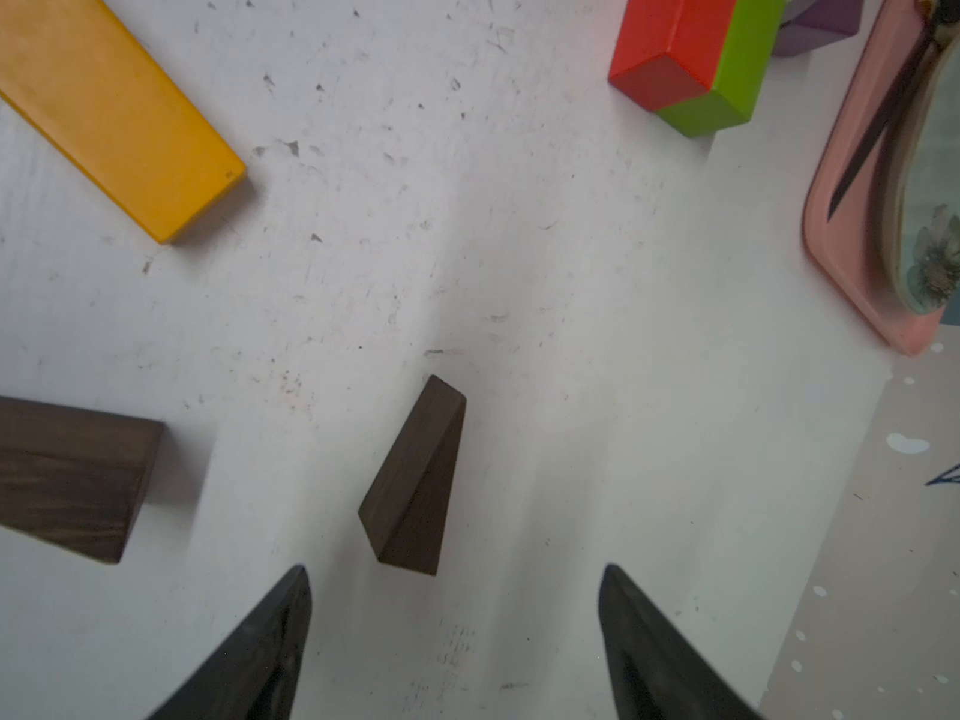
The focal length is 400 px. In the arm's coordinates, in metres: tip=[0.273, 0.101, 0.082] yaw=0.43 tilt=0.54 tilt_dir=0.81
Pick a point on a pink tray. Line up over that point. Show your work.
Pink tray: at (841, 241)
Where the gripper would land: (367, 448)
Gap right in the picture ≈ 0.341 m
Gap up in the picture ≈ 0.072 m
Picture right, in the arm's axes = (cos(yaw), sin(yaw)) = (cos(0.43), sin(0.43)) = (0.909, 0.417)
Picture up, in the arm's axes = (-sin(yaw), cos(yaw)) = (-0.417, 0.909)
Move = gap right × picture right + gap up × picture up = 0.341 × (0.909, 0.417) + 0.072 × (-0.417, 0.909) = (0.280, 0.208) m
Target = tip + move = (0.273, 0.101) + (0.280, 0.208) = (0.553, 0.309) m
Length of the move = √(0.280² + 0.208²) = 0.349 m
Lined up before the move (within 0.02 m)? 0.349 ≥ 0.02, so no
